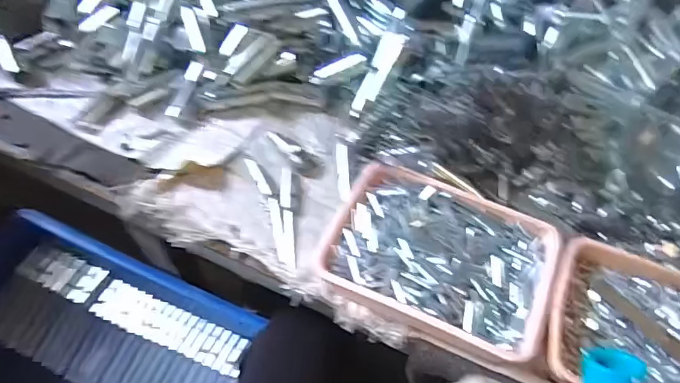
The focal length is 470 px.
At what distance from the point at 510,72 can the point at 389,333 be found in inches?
11.62

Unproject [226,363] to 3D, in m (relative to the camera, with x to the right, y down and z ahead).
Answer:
(-0.142, 0.222, 0.628)

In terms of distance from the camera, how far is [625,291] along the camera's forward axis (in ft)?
1.356

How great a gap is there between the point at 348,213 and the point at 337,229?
22 millimetres

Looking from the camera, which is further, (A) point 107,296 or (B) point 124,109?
(A) point 107,296

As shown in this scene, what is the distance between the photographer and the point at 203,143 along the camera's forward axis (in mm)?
538

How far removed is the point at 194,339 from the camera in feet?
2.133

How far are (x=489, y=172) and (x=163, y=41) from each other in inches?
15.74

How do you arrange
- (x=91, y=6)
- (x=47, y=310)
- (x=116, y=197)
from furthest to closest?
(x=47, y=310)
(x=91, y=6)
(x=116, y=197)

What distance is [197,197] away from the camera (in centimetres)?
49.7

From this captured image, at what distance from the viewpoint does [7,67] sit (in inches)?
23.02

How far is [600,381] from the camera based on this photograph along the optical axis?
0.716ft

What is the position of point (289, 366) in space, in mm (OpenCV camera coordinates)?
(-54, 199, 544)

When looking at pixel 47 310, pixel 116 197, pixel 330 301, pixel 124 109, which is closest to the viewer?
pixel 330 301

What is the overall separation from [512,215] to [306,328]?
0.879ft

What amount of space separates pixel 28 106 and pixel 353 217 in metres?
0.392

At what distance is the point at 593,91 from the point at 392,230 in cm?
26.9

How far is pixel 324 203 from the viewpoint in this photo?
48.9 cm

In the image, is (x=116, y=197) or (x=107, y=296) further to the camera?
(x=107, y=296)

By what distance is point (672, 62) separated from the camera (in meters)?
0.447

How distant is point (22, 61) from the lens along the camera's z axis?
593 mm

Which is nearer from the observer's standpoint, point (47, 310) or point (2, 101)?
point (2, 101)

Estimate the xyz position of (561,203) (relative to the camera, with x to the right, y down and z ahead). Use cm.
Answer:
(23.8, 1.2, 48.0)
